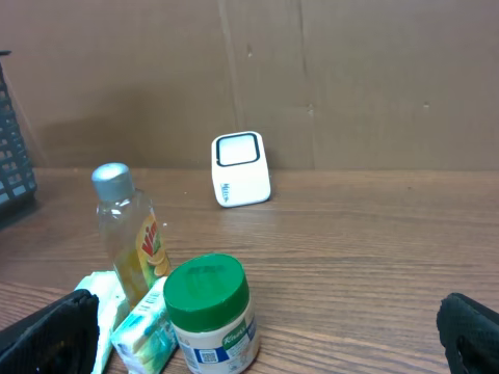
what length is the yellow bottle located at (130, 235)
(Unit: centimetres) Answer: Approximately 12.7 centimetres
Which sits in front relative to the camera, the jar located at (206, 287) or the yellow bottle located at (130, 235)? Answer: The jar
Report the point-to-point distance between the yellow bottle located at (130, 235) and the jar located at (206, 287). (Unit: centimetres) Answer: Approximately 9.7 centimetres
